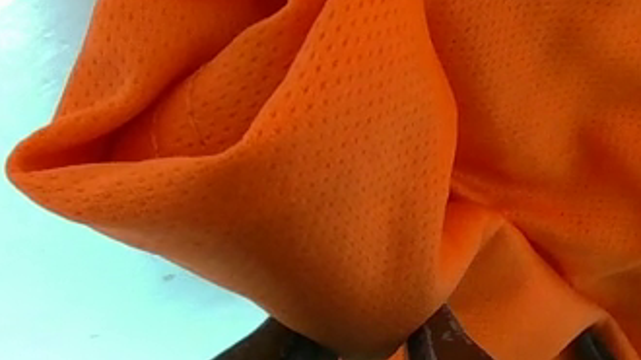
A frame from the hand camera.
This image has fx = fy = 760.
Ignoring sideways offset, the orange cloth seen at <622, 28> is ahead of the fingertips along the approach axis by 20 millimetres.
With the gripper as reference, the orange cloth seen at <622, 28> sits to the right.
